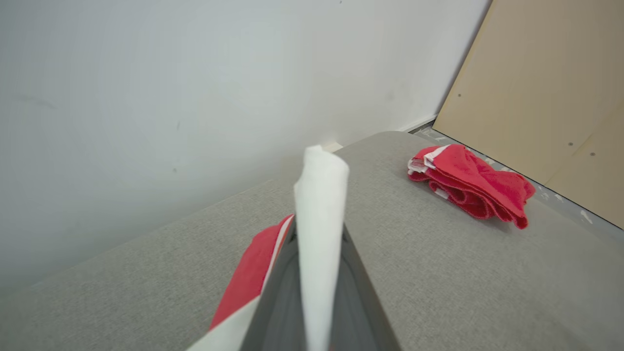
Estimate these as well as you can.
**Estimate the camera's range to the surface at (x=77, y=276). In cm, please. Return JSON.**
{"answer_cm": 22.0}

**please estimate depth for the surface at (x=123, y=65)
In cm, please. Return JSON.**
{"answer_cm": 32.3}

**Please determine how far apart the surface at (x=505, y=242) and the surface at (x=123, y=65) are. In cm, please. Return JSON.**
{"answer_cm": 56.1}

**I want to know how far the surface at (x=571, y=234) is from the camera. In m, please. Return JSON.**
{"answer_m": 0.354}

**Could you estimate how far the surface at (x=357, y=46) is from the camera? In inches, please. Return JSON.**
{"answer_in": 24.7}

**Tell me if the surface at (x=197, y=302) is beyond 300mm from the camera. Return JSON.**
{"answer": false}

